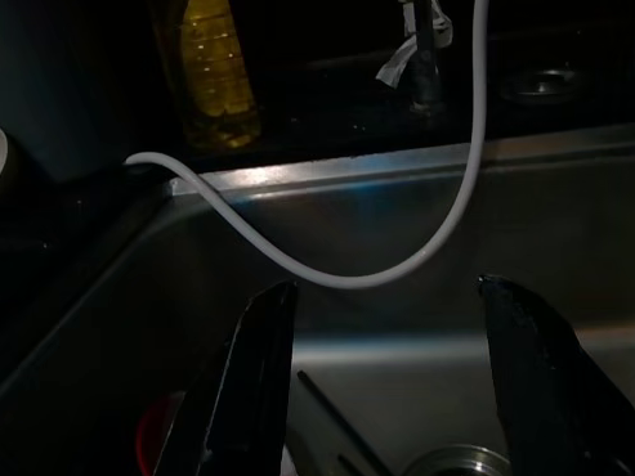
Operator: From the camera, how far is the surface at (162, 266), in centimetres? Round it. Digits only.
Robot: 46
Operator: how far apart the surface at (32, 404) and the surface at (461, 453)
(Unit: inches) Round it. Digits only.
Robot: 13
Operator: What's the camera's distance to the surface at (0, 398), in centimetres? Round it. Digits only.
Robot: 31
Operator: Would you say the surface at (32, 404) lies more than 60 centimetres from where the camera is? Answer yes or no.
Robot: no
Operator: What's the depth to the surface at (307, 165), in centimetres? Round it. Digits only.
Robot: 48
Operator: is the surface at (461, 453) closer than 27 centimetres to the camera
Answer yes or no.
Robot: no
